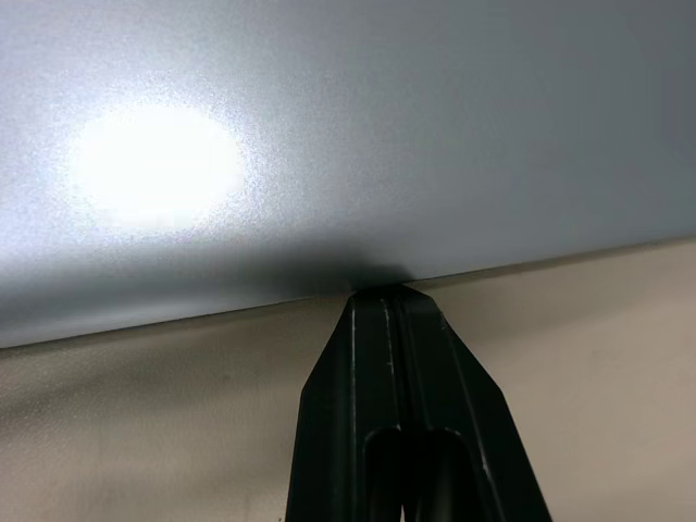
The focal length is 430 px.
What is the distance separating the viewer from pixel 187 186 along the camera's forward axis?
0.076m

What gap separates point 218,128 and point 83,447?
0.236ft

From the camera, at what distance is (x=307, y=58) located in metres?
0.077

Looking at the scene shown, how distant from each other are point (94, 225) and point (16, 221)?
12 millimetres

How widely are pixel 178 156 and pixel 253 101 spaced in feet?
0.055

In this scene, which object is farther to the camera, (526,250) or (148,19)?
(526,250)

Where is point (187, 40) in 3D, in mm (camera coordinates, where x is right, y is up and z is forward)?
(-27, 37, 72)

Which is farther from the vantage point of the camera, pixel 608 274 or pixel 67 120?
pixel 608 274

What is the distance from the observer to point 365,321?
0.072 metres

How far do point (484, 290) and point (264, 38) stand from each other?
71 millimetres

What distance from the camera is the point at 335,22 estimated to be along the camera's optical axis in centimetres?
7.5

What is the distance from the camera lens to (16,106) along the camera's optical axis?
0.223 feet

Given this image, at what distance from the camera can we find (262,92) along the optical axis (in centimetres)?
7.7

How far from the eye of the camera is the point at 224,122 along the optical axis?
76mm

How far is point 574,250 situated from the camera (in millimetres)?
98

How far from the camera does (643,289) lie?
0.383 ft

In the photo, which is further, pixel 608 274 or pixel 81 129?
pixel 608 274

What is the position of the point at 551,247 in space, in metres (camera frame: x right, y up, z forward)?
(0.047, 0.003, 0.096)

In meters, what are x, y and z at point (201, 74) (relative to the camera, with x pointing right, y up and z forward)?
(-0.026, 0.032, 0.074)

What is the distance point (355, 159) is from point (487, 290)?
0.151 ft

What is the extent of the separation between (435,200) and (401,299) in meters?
0.023
